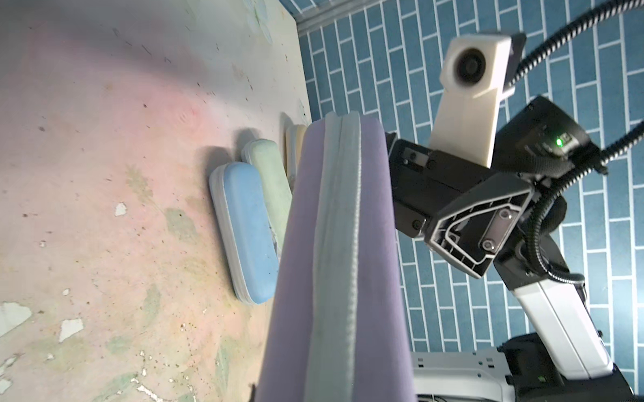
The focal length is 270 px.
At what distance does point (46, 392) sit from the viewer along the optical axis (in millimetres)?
178

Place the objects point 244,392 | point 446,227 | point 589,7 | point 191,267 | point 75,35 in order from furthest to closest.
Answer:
1. point 589,7
2. point 244,392
3. point 191,267
4. point 75,35
5. point 446,227

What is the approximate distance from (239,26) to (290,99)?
17.7cm

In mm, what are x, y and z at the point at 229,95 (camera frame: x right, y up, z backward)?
(-137, 145, -413)

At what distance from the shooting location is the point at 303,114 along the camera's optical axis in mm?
685

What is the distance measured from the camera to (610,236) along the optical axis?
59.4 cm

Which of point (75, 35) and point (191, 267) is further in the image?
point (191, 267)

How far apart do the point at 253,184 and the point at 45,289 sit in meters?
0.21

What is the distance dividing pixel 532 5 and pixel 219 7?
0.65m

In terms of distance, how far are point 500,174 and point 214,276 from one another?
31.0 centimetres

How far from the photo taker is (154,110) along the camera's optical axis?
0.29 meters

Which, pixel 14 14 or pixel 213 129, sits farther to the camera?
pixel 213 129

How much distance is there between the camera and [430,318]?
75.4cm

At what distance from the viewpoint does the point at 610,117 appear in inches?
22.87

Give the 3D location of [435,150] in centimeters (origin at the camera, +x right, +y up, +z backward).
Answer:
(8.4, 3.5, -20.4)

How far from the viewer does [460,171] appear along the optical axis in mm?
194

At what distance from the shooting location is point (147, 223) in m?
0.26

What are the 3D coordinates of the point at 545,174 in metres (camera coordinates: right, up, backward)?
(0.178, 0.019, -0.217)

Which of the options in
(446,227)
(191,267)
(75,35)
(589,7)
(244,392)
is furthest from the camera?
(589,7)

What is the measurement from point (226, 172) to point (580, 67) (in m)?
0.75

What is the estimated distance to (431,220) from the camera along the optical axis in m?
0.19

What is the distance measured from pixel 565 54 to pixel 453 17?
246 millimetres

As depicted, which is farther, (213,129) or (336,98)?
(336,98)
